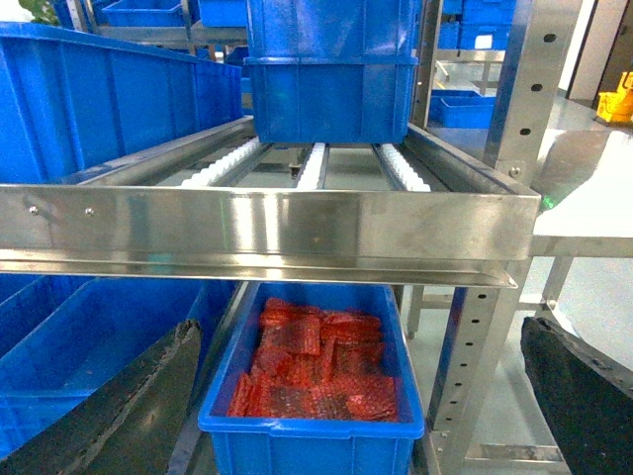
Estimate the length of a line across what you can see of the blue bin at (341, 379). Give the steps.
Real span ~ 34.9 cm
Opposite edges: (215, 379), (413, 379)
Apparent span = 413 - 215 = 198 px
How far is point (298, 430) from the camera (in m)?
0.607
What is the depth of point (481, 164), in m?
0.509
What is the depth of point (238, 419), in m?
0.622
